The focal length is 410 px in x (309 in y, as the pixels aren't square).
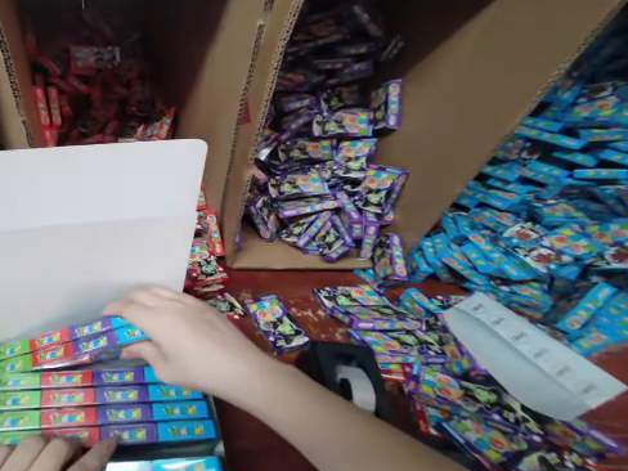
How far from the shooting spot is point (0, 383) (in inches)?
12.78

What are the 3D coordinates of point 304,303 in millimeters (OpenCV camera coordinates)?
(-18, 120, 627)

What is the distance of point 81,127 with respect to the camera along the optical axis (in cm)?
61.4

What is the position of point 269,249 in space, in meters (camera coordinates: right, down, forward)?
(-0.062, 0.030, 0.656)

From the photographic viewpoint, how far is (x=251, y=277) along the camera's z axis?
626 millimetres

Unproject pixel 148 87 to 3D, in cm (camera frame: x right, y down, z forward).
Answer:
(-27.0, -35.3, 66.6)

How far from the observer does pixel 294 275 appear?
0.653 metres

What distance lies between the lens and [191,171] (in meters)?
0.247

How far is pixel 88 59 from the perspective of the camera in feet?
1.750

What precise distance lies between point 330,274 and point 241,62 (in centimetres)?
42.3

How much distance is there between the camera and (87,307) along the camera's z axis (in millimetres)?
338

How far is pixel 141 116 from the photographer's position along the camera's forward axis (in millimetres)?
649

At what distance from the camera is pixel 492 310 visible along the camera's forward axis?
632 mm
